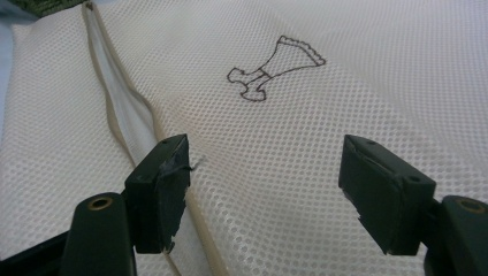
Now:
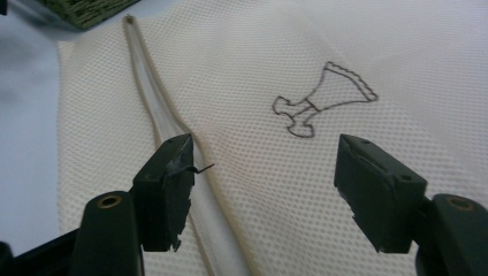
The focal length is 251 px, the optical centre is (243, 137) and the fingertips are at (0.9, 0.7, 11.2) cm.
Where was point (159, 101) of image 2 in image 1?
[115, 76]
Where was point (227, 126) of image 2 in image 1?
[181, 94]
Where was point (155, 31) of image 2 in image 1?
[116, 16]
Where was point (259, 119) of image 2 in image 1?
[213, 87]
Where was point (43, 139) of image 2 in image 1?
out of view
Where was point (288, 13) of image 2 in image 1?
out of view
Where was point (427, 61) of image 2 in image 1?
[373, 33]
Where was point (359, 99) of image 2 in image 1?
[309, 64]
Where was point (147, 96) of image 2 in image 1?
[104, 71]
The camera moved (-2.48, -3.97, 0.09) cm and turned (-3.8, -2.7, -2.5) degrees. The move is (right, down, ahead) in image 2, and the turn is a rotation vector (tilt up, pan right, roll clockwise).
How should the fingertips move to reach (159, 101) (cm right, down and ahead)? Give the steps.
Same point in image 1: (115, 76)
Lens distortion: small
With the camera's turn undone = (115, 76) rotated by (3.8, 2.7, 2.5) degrees = (130, 54)
Shift in y = 54 - 101 = -47 px
Pixels from centre = 54 - 137 = -83 px
Depth = (focal length * move down - pixels from centre * move ahead) / shift = (251 * (-3.97) - (-83) * 0.09) / (-47) = (-996.47 - (-7.47)) / (-47) = -989 / (-47) = 21.0 cm
Right of the camera = (x - centre x) * depth / focal length = (159 - 243) * 21.0 / 251 = -7.0 cm
Down from the camera = (y - centre y) * depth / focal length = (101 - 137) * 21.0 / 251 = -3.0 cm
Offset = (right, down, depth) - fingertips = (-7.0, -3.0, 21.0) - (0.9, 0.7, 11.2) = (-7.9, -3.7, 9.8) cm
If I closed now, would that point be between the fingertips? no
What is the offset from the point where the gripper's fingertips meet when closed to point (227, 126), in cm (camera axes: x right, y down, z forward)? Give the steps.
Same point in image 1: (181, 94)
Lens distortion: small
With the camera's turn undone = (181, 94) rotated by (3.8, 2.7, 2.5) degrees = (195, 75)
Shift in y = 75 - 126 = -51 px
Pixels from centre = 75 - 137 = -62 px
Depth = (focal length * move down - pixels from centre * move ahead) / shift = (251 * (-3.97) - (-62) * 0.09) / (-51) = (-996.47 - (-5.58)) / (-51) = -990.89 / (-51) = 19.4 cm
Right of the camera = (x - centre x) * depth / focal length = (227 - 243) * 19.4 / 251 = -1.2 cm
Down from the camera = (y - centre y) * depth / focal length = (126 - 137) * 19.4 / 251 = -0.9 cm
Offset = (right, down, depth) - fingertips = (-1.2, -0.9, 19.4) - (0.9, 0.7, 11.2) = (-2.1, -1.6, 8.2) cm
If I closed now, would that point be between the fingertips? no
